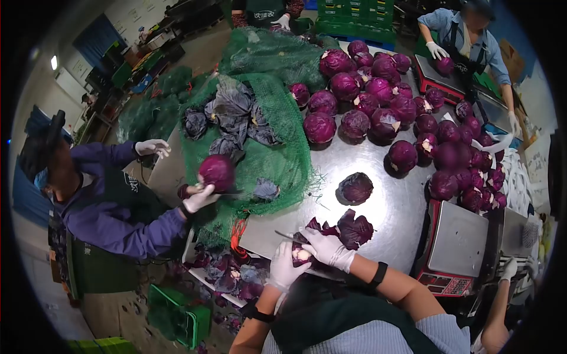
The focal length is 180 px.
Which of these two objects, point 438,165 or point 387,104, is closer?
point 438,165

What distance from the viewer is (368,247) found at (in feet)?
1.655

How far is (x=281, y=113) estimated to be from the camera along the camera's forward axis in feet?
2.006

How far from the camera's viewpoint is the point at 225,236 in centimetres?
60.0

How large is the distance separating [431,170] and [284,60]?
0.785 m

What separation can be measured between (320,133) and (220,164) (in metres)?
0.339

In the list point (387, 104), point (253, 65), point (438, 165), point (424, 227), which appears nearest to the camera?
point (424, 227)

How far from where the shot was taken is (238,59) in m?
0.700

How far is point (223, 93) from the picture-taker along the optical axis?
588mm

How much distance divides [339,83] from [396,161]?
0.340 meters

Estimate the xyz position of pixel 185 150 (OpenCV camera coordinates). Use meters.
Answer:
(-0.450, -0.110, 0.726)

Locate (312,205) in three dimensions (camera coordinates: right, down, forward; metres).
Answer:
(0.088, 0.102, 0.597)

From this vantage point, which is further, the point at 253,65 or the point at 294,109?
the point at 253,65

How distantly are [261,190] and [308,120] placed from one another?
0.958 feet

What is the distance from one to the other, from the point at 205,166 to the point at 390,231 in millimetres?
610

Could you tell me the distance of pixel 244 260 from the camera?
752 millimetres

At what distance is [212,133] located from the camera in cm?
81.6

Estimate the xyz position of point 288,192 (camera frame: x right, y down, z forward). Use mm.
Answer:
(8, 58, 575)

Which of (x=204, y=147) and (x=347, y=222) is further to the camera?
(x=204, y=147)

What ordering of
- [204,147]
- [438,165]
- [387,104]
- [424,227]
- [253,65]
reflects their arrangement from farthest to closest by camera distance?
[204,147]
[253,65]
[387,104]
[438,165]
[424,227]

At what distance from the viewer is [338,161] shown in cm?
63.6

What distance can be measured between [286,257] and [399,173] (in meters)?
0.464

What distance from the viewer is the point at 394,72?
1.914 ft
